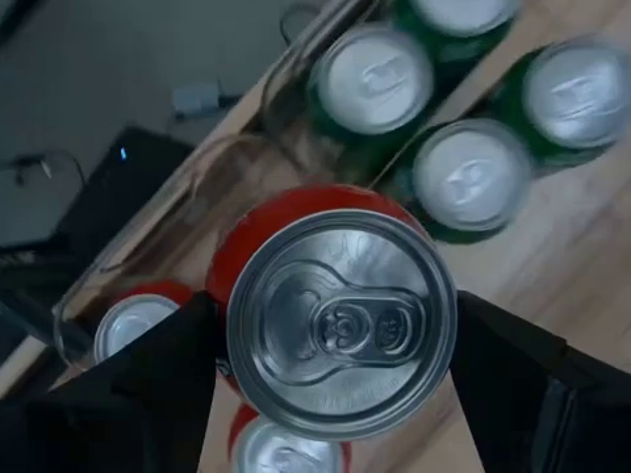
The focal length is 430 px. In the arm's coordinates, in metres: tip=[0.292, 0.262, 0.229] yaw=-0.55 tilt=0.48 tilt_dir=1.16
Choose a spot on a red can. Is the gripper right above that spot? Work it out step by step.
Red can: pixel (341, 326)
Going straight down, the gripper lands at: (320, 314)
Offset right in the image ≈ 0.004 m
Offset up in the image ≈ -0.002 m
Image right, in the arm's axes = (cos(yaw), sin(yaw)) = (cos(-0.55), sin(-0.55)) = (0.853, -0.523)
Image up, in the arm's axes = (-sin(yaw), cos(yaw)) = (0.523, 0.853)
Move = offset right × image right + offset up × image up = 0.004 × (0.853, -0.523) + (-0.002) × (0.523, 0.853) = (0.002, -0.004) m
Target = tip + move = (0.292, 0.262) + (0.002, -0.004) = (0.294, 0.258) m
Distance to move = √(0.002² + (-0.004)²) = 0.004 m
Lined up (within 0.02 m)? 0.004 < 0.02, so yes
